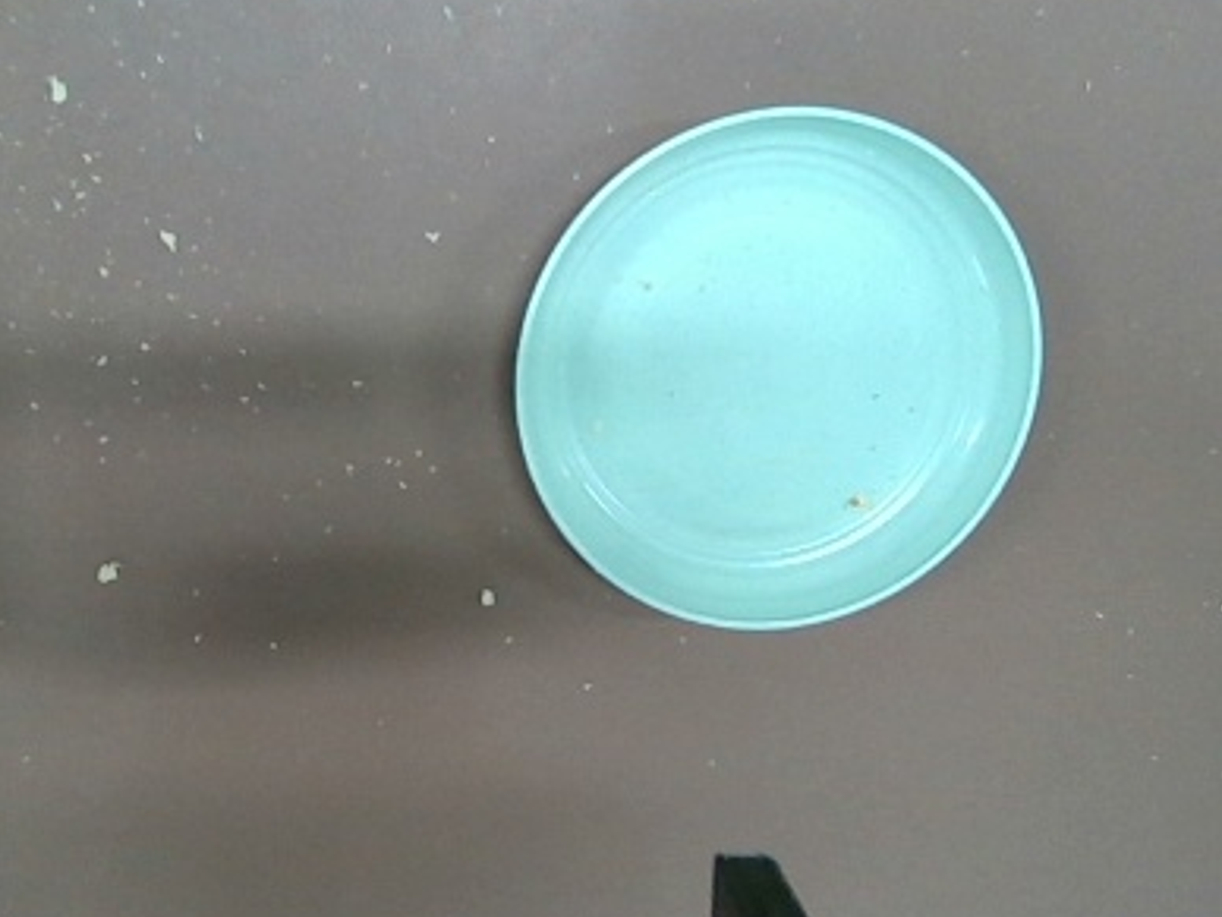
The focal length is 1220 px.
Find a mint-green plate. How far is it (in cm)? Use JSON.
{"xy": [782, 351], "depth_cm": 47.1}
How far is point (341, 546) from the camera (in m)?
0.487
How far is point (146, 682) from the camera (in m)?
0.497
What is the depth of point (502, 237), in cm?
46.0
